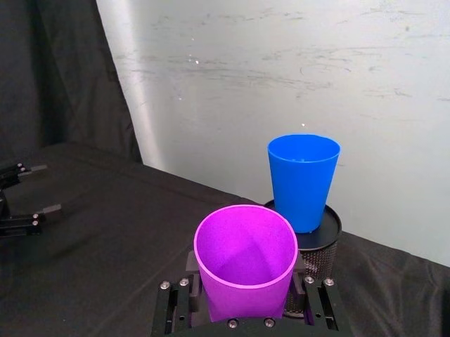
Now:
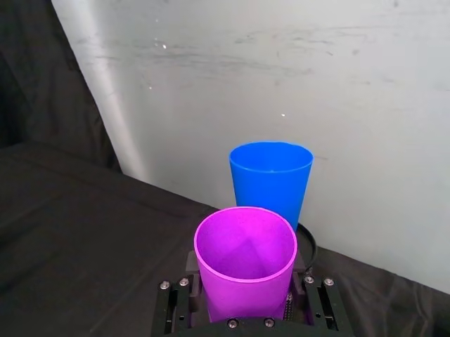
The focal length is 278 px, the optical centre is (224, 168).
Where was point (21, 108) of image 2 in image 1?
[65, 112]
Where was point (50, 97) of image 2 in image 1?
[91, 103]
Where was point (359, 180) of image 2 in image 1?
[373, 186]
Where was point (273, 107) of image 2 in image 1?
[295, 117]
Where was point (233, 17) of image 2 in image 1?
[262, 38]
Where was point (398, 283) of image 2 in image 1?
[411, 260]
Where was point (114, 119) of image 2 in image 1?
[143, 127]
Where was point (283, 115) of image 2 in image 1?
[303, 125]
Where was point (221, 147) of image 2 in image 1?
[243, 154]
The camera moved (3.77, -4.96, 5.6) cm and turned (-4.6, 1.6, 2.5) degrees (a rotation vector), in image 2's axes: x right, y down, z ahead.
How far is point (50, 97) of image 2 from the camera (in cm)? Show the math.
Match in image 1: (91, 103)
Lens distortion: small
Corrected for the turn = (91, 103) rotated by (4.6, -1.6, -2.5) degrees = (75, 84)
Parallax in x = 75 - 50 = 25 px
Pixels from centre = 75 - 224 = -149 px
Depth = (focal length · move right - pixels from centre · move ahead) / parallax = (278 · 3.77 - (-149) · 5.6) / 25 = (1048.06 - (-834.4)) / 25 = 1882.46 / 25 = 75.3 cm
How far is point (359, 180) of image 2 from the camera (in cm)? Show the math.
Match in image 1: (373, 186)
Lens distortion: small
Corrected for the turn = (373, 186) rotated by (4.6, -1.6, -2.5) degrees = (363, 157)
Parallax in y = 157 - 180 = -23 px
Pixels from centre = 157 - 168 = -11 px
Depth = (focal length · move down - pixels from centre · move ahead) / parallax = (278 · (-4.96) - (-11) · 5.6) / (-23) = (-1378.88 - (-61.6)) / (-23) = -1317.28 / (-23) = 57.3 cm
